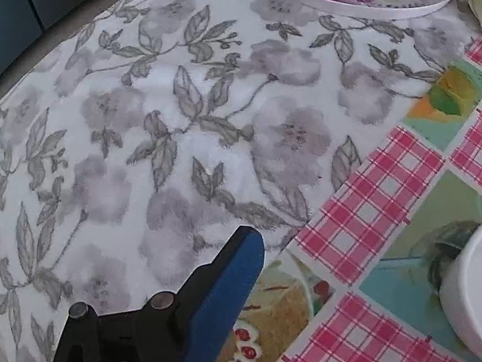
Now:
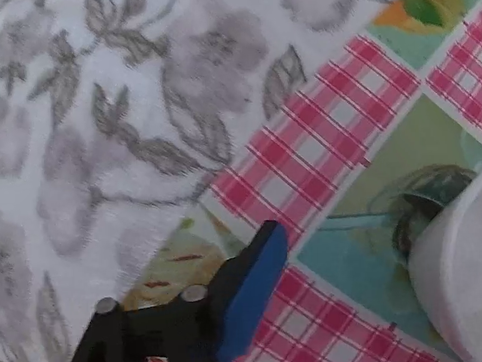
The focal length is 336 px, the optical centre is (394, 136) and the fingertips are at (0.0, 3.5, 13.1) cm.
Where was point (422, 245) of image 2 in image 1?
[448, 278]
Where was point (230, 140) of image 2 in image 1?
[308, 205]
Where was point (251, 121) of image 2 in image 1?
[323, 192]
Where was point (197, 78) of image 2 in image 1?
[279, 159]
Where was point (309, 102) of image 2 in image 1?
[364, 178]
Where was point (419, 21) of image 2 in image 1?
[442, 112]
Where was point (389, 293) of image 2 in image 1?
[426, 314]
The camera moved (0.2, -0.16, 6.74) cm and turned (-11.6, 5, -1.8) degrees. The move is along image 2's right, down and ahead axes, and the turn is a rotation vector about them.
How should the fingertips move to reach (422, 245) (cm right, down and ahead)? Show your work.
Match in image 1: (448, 278)
Lens distortion: too large to triangulate
Depth by eye ≈ 13.8 cm
Right of the camera = (x - centre x) × depth / focal length = (422 - 394) × 13.8 / 336 = 1.2 cm
Down from the camera = (y - centre y) × depth / focal length = (245 - 136) × 13.8 / 336 = 4.5 cm
Offset = (right, down, depth) - fingertips = (1.2, 4.5, 13.8) - (0.0, 3.5, 13.1) = (1.2, 1.0, 0.7) cm
Would the fingertips close on that exact spot? maybe
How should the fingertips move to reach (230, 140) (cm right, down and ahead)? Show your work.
Match in image 1: (308, 205)
Lens distortion: too large to triangulate
Depth by eye ≈ 14.9 cm
Right of the camera ≈ -7.9 cm
Down from the camera ≈ 0.2 cm
Offset = (right, down, depth) - fingertips = (-7.9, 0.2, 14.9) - (0.0, 3.5, 13.1) = (-7.9, -3.3, 1.8) cm
Would the fingertips close on that exact spot? no
